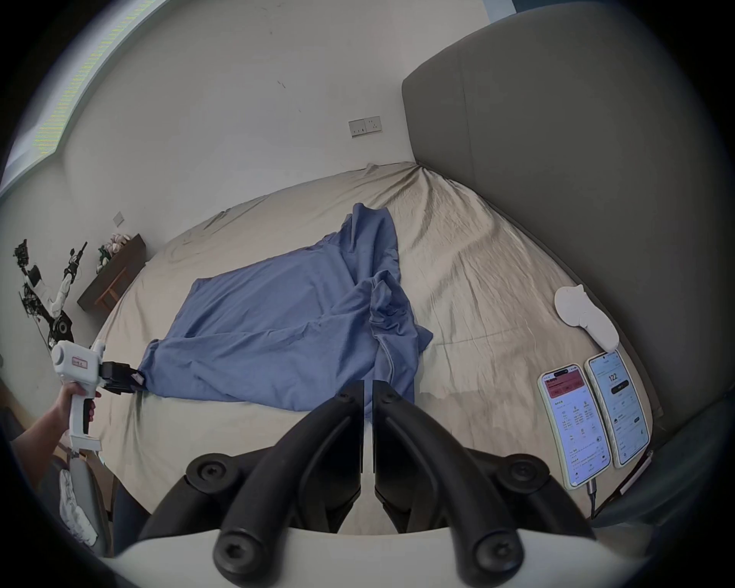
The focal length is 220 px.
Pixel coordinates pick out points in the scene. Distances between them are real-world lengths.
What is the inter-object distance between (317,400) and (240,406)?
4.93 inches

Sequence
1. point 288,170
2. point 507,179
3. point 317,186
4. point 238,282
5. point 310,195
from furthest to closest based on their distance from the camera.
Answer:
point 288,170
point 317,186
point 310,195
point 238,282
point 507,179

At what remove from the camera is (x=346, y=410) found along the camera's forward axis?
80 millimetres

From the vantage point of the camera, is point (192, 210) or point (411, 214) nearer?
point (411, 214)

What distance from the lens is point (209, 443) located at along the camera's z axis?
207 millimetres

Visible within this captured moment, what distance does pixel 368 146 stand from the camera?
3.569 feet

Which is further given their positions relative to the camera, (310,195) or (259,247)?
(310,195)

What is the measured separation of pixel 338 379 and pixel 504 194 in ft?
1.749

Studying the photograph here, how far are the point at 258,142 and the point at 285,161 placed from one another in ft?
0.701

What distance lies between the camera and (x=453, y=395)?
0.216m

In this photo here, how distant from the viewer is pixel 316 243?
1.711ft

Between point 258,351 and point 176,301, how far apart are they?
0.467 m

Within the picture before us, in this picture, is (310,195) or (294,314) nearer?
(294,314)

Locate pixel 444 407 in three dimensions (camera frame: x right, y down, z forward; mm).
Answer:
(84, 123, 209)

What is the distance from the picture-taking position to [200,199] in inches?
44.36

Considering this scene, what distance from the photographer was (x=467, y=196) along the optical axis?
1.909 feet

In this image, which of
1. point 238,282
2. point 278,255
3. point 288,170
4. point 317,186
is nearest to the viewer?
point 238,282

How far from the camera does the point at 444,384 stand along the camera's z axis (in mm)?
228

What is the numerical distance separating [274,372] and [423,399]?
0.674ft

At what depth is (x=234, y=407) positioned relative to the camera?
0.817 feet

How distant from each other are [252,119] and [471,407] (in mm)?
1529

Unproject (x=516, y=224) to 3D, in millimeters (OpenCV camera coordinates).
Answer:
(353, -165, 421)

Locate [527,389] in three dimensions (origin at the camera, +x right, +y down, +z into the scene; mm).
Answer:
(187, 110, 193)
